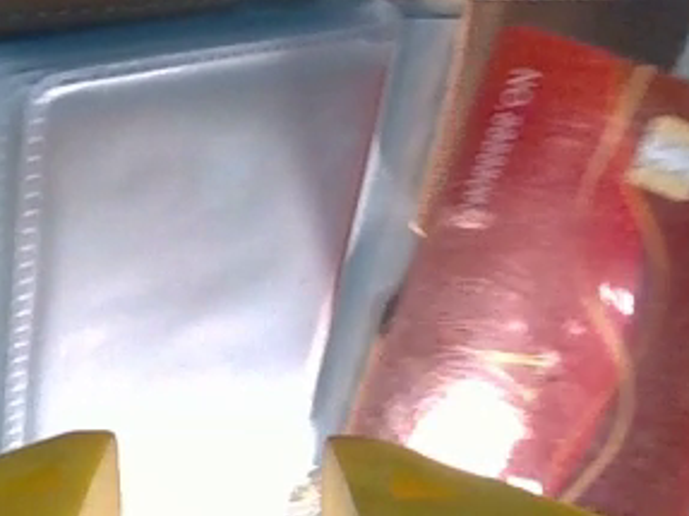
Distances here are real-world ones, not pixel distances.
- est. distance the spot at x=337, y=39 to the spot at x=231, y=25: 14 millimetres
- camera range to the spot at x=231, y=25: 109 millimetres
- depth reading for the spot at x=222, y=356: 130 millimetres
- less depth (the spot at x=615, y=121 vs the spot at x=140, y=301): the spot at x=140, y=301
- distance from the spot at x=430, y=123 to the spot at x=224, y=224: 42 millimetres
